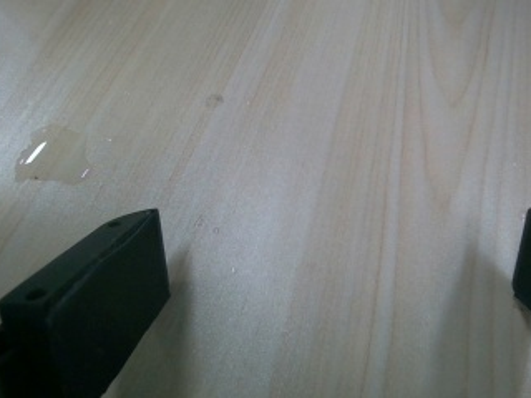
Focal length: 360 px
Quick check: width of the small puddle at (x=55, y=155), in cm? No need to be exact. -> Approximately 2 cm.
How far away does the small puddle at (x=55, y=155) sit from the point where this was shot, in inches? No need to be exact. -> Approximately 4 in.
